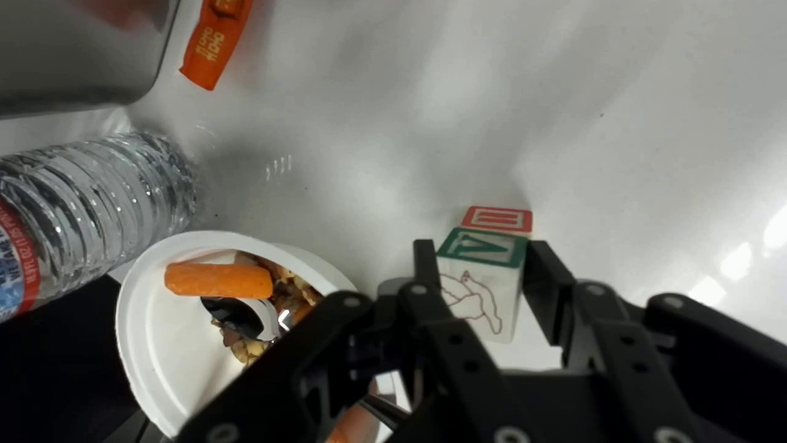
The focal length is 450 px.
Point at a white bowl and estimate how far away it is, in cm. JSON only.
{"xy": [181, 367], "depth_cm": 25.9}
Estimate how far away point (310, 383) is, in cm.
9.2
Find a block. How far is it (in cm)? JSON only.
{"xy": [506, 220], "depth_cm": 19.8}
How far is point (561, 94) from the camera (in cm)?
19.0
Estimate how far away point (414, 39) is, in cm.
20.0
